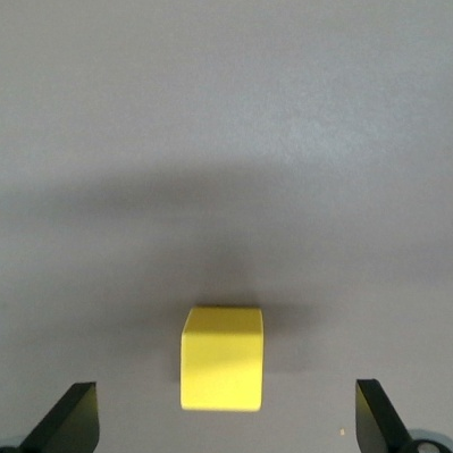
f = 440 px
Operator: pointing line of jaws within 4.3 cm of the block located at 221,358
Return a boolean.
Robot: True
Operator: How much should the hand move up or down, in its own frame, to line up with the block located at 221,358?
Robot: 2.9 cm down
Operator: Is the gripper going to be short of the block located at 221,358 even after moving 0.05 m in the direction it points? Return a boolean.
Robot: True
